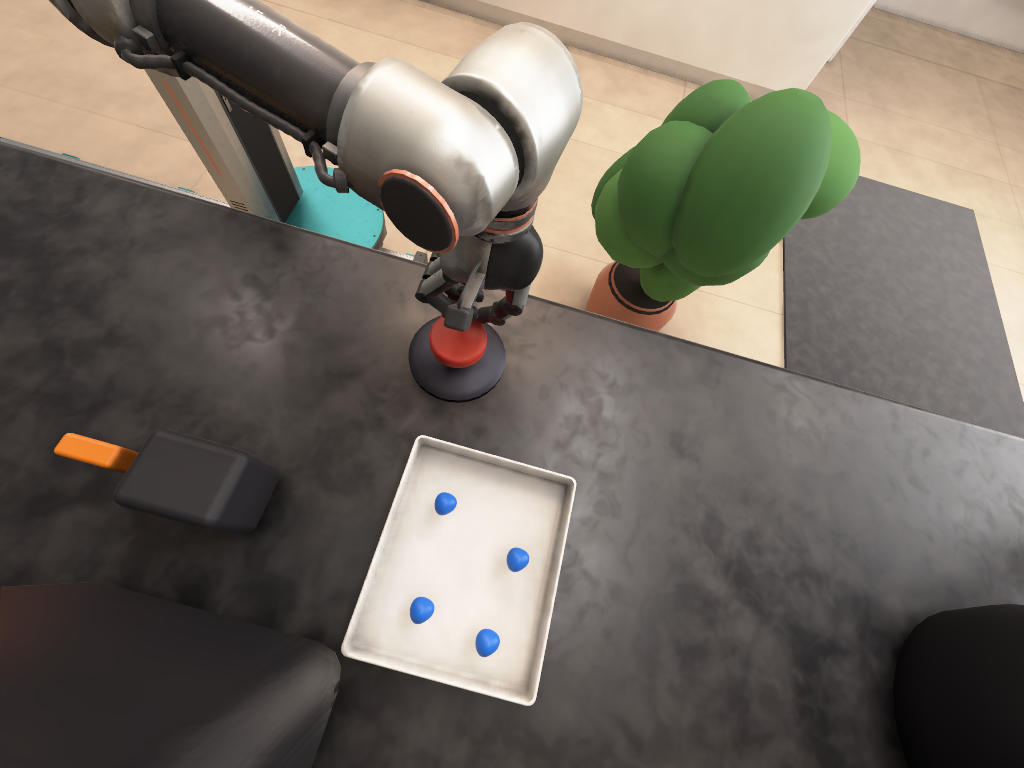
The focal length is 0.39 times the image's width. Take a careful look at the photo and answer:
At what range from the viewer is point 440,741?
390 mm

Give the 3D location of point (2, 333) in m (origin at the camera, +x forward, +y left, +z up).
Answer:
(0.479, 0.570, 0.056)

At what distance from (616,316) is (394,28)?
6.282 feet

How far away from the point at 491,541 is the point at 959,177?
3.197 m

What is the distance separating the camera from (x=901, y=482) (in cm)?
55.1

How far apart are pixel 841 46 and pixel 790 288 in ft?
5.790

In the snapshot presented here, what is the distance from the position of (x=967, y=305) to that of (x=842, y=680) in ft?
7.403

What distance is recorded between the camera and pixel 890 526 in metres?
0.526

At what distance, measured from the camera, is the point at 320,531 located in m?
0.443

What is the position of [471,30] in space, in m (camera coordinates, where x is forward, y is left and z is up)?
(2.183, 0.206, 1.801)

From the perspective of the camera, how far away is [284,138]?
175.1 cm

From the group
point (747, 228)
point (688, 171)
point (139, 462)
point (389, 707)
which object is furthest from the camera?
point (688, 171)

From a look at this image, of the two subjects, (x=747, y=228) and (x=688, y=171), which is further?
(x=688, y=171)

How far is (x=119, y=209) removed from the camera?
558 mm

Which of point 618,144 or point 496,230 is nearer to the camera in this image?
point 496,230

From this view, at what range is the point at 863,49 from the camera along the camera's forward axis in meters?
2.601

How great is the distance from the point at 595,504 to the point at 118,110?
2.385 meters

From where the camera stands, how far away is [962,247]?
2.006m

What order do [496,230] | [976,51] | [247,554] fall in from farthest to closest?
[976,51], [247,554], [496,230]

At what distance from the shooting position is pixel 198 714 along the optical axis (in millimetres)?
200

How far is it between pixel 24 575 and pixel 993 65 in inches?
187.53

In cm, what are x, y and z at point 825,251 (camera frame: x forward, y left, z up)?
(188.1, -137.6, 58.2)

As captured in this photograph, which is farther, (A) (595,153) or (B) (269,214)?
(A) (595,153)
